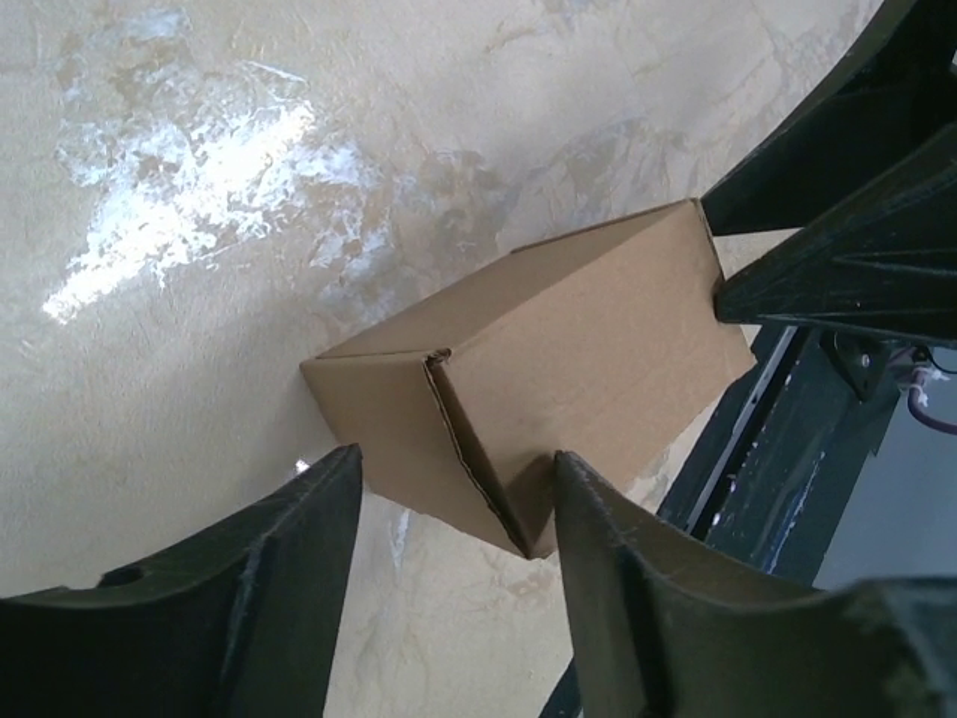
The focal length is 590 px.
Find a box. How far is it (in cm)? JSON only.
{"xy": [583, 344], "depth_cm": 15.8}
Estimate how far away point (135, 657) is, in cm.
5.3
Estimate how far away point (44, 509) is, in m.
0.17
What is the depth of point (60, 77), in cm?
17.7
